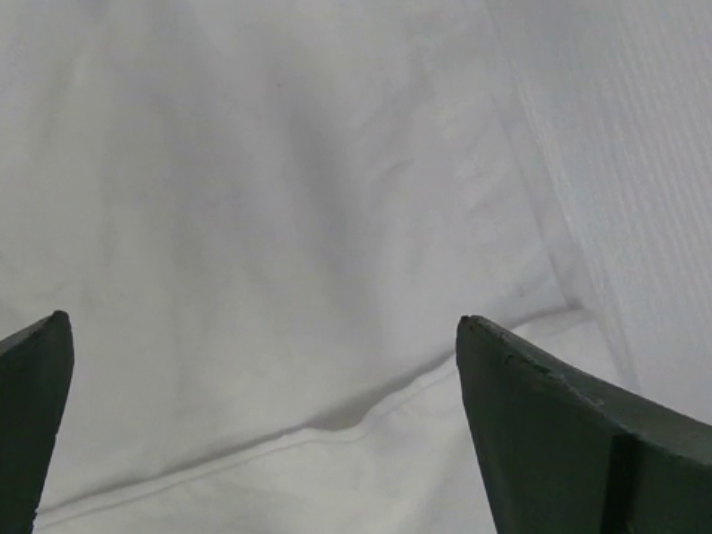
[request] Depth-wise, which is further back, pixel 495,113 or pixel 706,435?
(A) pixel 495,113
(B) pixel 706,435
[reply] (A) pixel 495,113
[request] Depth to pixel 412,253, please.
(A) 12 cm
(B) 24 cm
(C) 105 cm
(D) 50 cm
[reply] (B) 24 cm
[request] Quick one: depth of pixel 164,307?
(A) 24 cm
(B) 13 cm
[reply] (A) 24 cm
[request] What is the depth value of pixel 376,406?
(A) 25 cm
(B) 13 cm
[reply] (A) 25 cm
[request] How far does pixel 98,179 lie from the point of view of this shot?
(A) 12 cm
(B) 23 cm
[reply] (B) 23 cm
[request] Depth estimate for pixel 149,504, please.
(A) 3 cm
(B) 12 cm
(C) 6 cm
(D) 26 cm
[reply] (D) 26 cm
